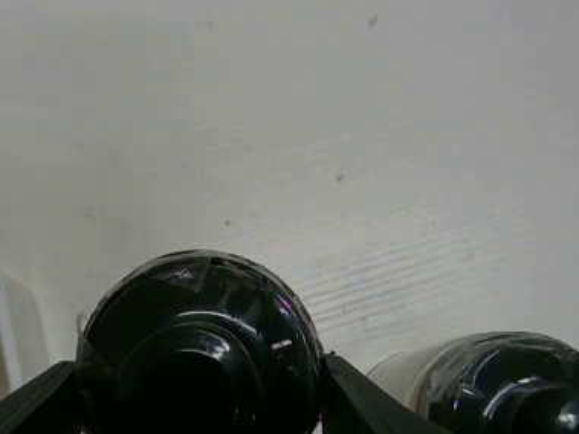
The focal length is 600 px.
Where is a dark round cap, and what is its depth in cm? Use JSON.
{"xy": [199, 352], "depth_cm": 13.0}
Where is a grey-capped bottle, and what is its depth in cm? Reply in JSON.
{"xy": [518, 393], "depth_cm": 16.6}
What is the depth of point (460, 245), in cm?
29.7
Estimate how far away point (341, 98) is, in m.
0.311
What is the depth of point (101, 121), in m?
0.310
